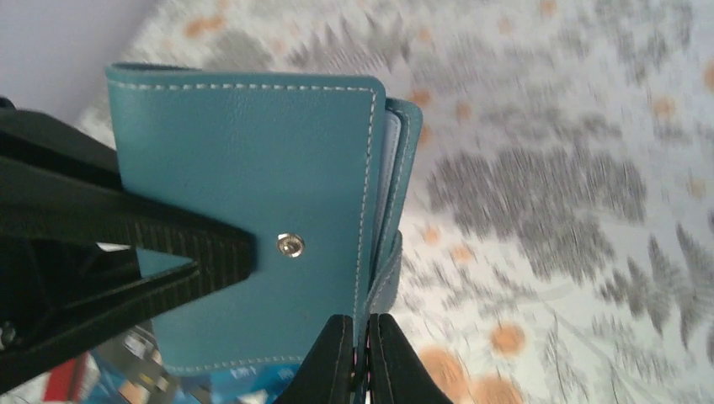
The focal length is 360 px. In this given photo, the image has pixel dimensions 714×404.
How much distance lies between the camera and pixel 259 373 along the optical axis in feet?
0.97

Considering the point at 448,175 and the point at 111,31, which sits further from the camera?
the point at 111,31

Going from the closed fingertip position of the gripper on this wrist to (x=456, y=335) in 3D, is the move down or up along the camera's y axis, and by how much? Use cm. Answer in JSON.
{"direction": "down", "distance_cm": 5.9}

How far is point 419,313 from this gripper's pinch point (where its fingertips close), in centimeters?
18.9

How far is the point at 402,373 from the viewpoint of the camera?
0.06 m

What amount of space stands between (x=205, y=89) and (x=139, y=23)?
0.68 metres

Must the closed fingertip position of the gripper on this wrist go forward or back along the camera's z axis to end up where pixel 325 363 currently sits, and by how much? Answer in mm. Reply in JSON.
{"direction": "back", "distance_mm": 29}

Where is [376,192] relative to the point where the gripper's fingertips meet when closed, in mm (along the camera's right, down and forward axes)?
(4, -38, 19)

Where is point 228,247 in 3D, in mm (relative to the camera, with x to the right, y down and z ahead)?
(-39, 13, 107)

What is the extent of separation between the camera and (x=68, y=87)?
0.55 m

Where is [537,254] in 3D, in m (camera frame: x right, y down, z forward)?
(0.129, 0.036, 0.259)

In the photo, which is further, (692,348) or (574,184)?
(574,184)

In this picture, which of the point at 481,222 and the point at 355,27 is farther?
the point at 355,27

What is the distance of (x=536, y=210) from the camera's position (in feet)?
0.89

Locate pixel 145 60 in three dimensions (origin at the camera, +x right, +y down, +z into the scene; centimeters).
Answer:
(-32.4, -22.0, 54.3)

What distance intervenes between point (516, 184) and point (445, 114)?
9.2 centimetres

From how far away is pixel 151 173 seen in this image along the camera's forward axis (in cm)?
9.7

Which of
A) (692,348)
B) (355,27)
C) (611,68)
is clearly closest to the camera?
(692,348)

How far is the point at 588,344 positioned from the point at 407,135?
21.1 centimetres

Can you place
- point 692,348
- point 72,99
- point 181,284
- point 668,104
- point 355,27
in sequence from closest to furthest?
point 181,284, point 692,348, point 668,104, point 355,27, point 72,99

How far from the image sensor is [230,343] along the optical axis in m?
0.13

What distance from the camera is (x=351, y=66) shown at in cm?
39.2

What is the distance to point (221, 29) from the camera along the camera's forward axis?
1.648ft

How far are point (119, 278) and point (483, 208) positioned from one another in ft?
0.80

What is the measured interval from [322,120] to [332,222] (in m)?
0.03

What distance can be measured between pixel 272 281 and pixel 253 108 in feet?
0.18

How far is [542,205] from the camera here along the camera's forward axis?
27.0 cm
